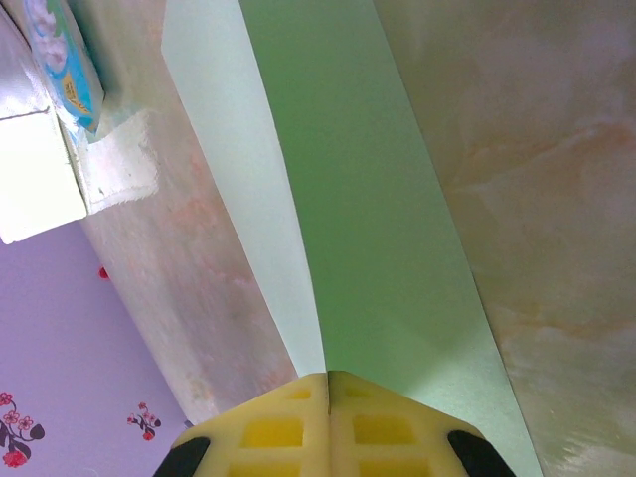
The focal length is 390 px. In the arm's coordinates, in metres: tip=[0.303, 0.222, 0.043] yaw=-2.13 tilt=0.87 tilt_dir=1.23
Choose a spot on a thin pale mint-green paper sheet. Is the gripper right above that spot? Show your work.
Thin pale mint-green paper sheet: at (404, 325)
Where the gripper would land: (403, 330)
Gap right in the picture: about 0.000 m
Gap up in the picture: about 0.002 m
Picture right, in the arm's axes = (cos(yaw), sin(yaw)) = (cos(-2.13), sin(-2.13)) = (-0.531, -0.848)
Picture up, in the arm's axes = (-sin(yaw), cos(yaw)) = (0.848, -0.531)
Move = gap right * picture right + gap up * picture up = 0.000 * (-0.531, -0.848) + 0.002 * (0.848, -0.531) = (0.002, -0.001) m
New position = tip + move = (0.303, 0.222) + (0.002, -0.001) = (0.305, 0.221) m
Distance to move = sqrt(0.002^2 + (-0.001)^2) = 0.002 m
Lined up (within 0.02 m)? 0.002 < 0.02, so yes
